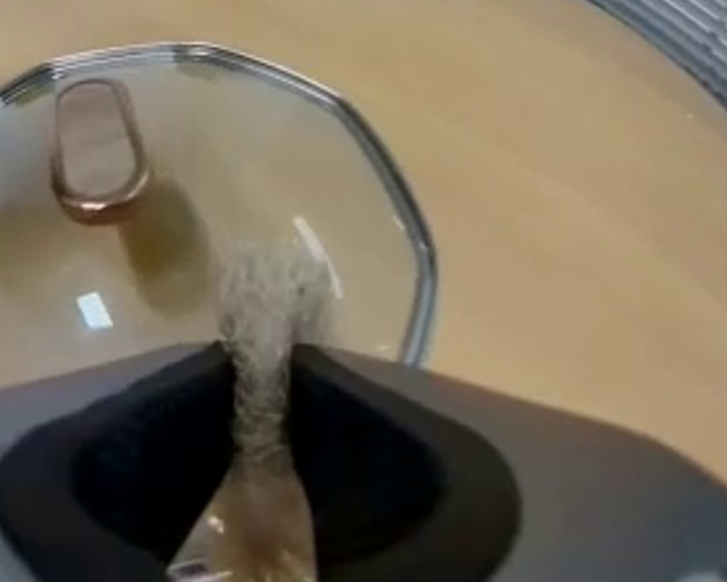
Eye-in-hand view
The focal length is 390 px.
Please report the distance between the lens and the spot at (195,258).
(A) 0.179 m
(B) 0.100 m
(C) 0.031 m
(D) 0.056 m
(A) 0.179 m
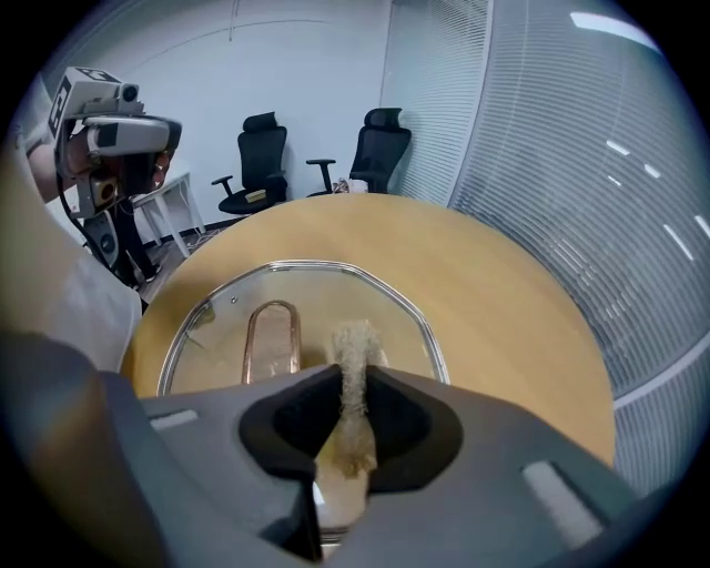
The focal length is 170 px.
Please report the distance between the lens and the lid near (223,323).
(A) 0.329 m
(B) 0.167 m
(B) 0.167 m
